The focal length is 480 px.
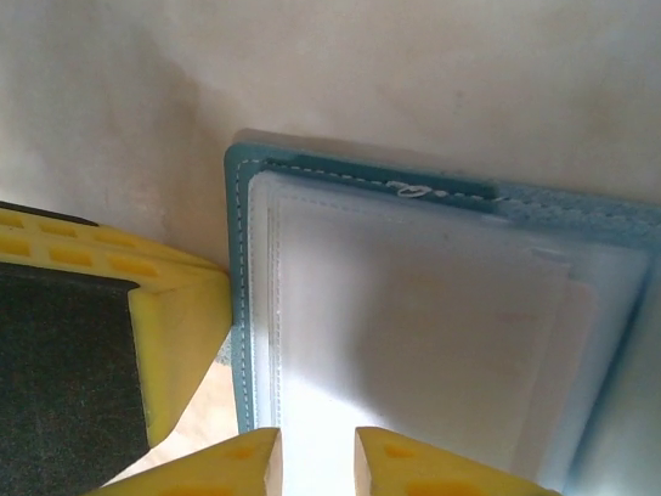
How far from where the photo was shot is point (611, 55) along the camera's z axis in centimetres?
7.0

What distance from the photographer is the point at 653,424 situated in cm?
8.0

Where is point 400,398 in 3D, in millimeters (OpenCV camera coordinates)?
(15, 32, 102)

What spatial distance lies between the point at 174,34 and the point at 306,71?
0.114ft

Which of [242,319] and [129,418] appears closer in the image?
[129,418]

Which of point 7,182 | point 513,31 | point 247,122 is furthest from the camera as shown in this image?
point 7,182

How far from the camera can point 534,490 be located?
0.212 feet

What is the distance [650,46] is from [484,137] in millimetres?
25

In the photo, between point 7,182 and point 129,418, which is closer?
point 129,418

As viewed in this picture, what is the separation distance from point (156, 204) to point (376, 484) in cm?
9.4

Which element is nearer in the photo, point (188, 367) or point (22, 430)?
point (22, 430)

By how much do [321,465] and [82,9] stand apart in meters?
0.13

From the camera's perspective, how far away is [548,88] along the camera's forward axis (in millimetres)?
75

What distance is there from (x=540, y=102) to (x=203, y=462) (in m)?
0.08

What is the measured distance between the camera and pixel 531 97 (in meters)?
0.08

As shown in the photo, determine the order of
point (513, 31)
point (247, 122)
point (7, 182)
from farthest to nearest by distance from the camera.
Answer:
point (7, 182)
point (247, 122)
point (513, 31)

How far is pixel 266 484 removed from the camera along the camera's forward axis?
0.231 feet

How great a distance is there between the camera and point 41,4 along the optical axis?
0.12m

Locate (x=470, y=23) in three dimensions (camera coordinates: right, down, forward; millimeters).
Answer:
(22, -35, 77)

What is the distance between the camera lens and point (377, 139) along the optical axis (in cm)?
9.1

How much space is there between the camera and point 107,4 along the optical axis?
4.42 inches

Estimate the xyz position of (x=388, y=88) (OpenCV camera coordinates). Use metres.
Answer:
(0.010, -0.028, 0.087)

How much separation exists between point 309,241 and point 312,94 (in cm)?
3.0
